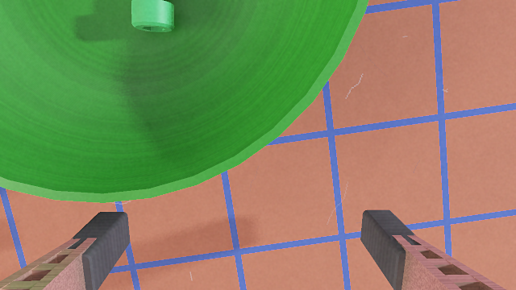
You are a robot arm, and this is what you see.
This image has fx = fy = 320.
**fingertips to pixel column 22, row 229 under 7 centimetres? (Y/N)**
N

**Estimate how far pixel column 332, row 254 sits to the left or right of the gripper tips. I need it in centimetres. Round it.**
Right: 4 centimetres

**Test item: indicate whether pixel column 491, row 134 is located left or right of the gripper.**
Right

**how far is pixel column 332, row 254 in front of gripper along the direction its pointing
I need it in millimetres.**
About 25 millimetres

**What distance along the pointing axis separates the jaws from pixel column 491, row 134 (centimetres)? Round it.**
About 3 centimetres

